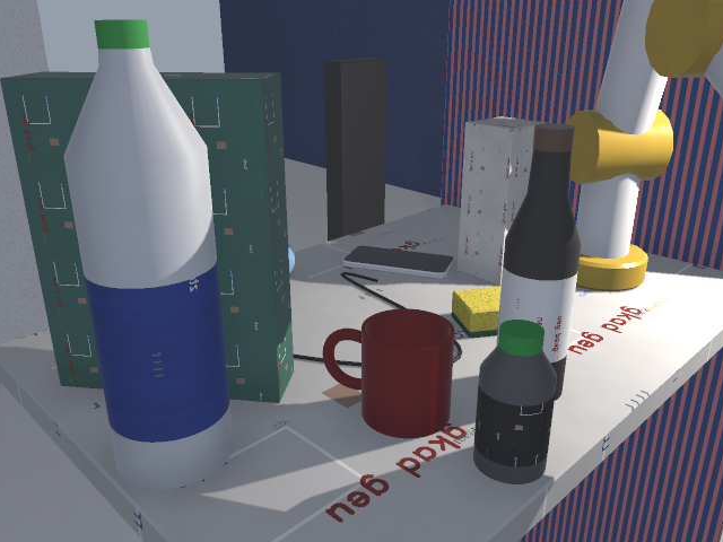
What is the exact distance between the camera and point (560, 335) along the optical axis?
544 millimetres

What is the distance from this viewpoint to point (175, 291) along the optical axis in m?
0.41

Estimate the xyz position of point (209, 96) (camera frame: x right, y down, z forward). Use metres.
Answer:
(-0.110, -0.127, 0.474)

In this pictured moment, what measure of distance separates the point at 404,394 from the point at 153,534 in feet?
0.67

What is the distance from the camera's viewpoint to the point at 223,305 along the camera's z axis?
0.54 m

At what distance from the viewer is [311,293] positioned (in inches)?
30.96

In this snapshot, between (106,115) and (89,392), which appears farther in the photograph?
(89,392)

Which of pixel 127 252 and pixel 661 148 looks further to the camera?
pixel 661 148

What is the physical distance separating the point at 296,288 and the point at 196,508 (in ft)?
1.26

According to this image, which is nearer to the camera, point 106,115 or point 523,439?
point 106,115

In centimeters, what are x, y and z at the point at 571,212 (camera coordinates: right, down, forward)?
(16.5, -4.6, 52.0)

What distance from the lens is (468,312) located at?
67.2cm

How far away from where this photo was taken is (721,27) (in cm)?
53.5

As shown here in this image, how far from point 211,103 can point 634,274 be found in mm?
547

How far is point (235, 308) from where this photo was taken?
0.54 meters

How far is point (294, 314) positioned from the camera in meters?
0.73

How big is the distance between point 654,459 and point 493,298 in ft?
1.61
